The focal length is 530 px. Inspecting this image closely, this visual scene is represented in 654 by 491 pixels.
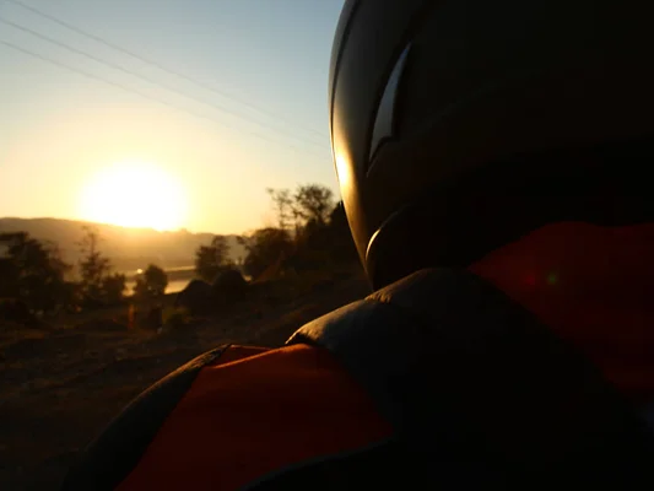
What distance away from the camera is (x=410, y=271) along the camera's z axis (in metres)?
1.36

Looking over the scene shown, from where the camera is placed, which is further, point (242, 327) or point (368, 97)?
point (242, 327)

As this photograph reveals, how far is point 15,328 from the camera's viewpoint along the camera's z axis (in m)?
8.64

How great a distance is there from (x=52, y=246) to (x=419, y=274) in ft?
76.8

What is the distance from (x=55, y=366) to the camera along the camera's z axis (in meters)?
5.67

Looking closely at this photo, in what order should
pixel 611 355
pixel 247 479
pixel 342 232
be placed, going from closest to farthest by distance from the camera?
pixel 247 479
pixel 611 355
pixel 342 232

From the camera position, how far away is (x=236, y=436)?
51 centimetres

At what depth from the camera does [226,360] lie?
67 centimetres

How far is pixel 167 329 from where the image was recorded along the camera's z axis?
8.66 meters

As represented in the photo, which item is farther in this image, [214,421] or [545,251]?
[545,251]

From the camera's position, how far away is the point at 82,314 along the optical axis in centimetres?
1673

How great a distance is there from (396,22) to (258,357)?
931mm

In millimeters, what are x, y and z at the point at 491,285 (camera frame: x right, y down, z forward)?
(206, 50, 657)

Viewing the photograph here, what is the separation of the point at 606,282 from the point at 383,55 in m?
0.81

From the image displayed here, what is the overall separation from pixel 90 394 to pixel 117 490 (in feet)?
14.9

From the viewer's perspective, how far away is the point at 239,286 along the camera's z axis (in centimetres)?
1355

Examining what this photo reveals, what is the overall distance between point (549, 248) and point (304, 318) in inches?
263

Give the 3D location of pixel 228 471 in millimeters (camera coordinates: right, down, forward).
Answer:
(-87, 201, 473)

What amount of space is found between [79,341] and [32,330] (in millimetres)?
2248

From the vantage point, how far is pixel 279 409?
538mm

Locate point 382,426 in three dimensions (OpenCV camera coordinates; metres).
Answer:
(0.06, 0.18, 0.53)

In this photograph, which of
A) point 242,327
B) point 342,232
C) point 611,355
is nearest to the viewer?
point 611,355

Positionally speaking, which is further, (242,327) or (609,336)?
(242,327)
